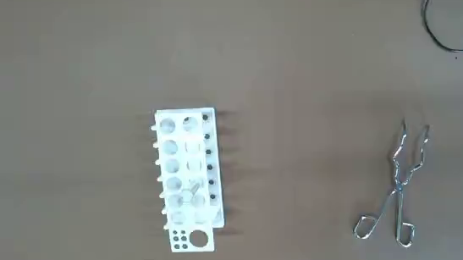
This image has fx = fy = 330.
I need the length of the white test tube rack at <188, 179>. 225 millimeters or so.
